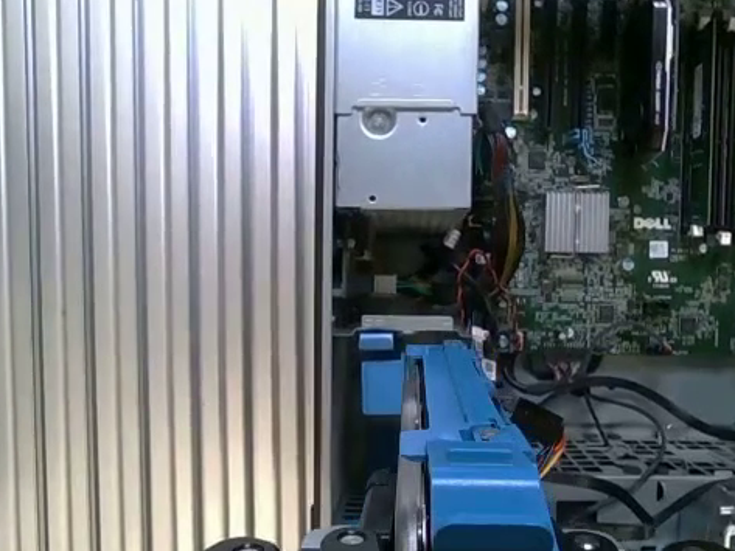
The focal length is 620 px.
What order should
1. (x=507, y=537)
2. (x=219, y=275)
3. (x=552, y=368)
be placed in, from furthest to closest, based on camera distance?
(x=219, y=275), (x=552, y=368), (x=507, y=537)

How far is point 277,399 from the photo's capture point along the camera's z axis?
0.44 meters

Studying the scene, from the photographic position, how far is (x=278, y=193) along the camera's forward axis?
449 mm

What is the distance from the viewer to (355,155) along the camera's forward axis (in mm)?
285

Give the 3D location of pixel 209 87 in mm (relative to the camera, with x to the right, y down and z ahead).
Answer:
(-113, -134, 453)

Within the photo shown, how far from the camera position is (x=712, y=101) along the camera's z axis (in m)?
0.40

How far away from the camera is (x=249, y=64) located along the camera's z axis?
1.487 feet

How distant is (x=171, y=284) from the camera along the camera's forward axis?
17.75 inches

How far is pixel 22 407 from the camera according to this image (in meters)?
0.46

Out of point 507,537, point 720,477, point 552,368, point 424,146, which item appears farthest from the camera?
point 552,368

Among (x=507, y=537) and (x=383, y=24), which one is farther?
(x=383, y=24)

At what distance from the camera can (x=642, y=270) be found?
420 millimetres

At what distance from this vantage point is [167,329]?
0.45 meters

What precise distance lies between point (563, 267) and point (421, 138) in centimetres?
18.6

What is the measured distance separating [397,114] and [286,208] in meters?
0.18

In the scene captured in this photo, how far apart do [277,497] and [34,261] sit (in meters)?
0.25

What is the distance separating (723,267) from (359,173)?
11.35 inches

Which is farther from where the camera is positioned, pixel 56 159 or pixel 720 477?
pixel 56 159

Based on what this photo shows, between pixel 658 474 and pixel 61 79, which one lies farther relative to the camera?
pixel 61 79

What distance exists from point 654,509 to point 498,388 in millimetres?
128

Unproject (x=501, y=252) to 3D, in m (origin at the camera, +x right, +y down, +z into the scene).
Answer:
(0.080, -0.014, 0.367)

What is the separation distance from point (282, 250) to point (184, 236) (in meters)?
0.07

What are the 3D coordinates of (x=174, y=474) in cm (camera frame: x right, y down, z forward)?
(-14.1, 14.5, 44.8)
